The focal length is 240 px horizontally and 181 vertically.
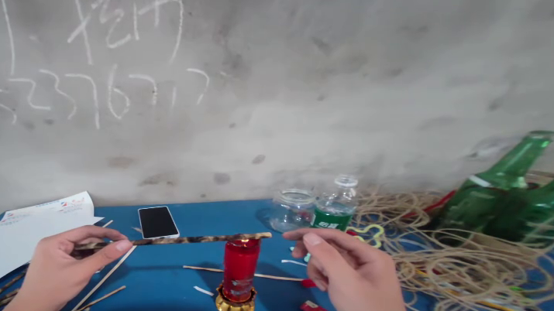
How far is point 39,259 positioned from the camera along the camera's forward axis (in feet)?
0.509

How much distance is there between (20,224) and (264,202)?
63.7cm

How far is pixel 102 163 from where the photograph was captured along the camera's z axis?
0.545 meters

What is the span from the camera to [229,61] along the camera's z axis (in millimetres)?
582

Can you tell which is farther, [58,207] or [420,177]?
[420,177]

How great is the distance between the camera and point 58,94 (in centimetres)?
46.2

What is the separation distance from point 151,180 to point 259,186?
31.2 centimetres

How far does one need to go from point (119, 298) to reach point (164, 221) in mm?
256

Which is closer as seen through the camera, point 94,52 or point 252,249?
point 252,249

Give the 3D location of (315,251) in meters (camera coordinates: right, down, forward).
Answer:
(0.038, 0.117, 0.234)

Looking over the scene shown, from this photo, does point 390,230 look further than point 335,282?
Yes

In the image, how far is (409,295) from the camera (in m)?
0.405

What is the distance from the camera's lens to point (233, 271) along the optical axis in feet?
0.832

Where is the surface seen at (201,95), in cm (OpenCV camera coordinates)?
(-16.8, -18.1, 58.6)

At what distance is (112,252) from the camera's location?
19.0 cm

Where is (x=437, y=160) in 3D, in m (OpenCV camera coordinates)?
(0.407, 0.039, 0.877)

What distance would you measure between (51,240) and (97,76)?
1.580ft

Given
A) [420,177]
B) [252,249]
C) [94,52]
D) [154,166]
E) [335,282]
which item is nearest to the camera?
[335,282]

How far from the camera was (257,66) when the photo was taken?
0.607 meters

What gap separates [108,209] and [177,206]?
0.190 meters

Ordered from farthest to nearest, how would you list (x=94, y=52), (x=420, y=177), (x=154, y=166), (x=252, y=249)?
1. (x=420, y=177)
2. (x=154, y=166)
3. (x=94, y=52)
4. (x=252, y=249)

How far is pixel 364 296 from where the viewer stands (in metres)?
0.211

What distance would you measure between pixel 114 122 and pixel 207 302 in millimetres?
539
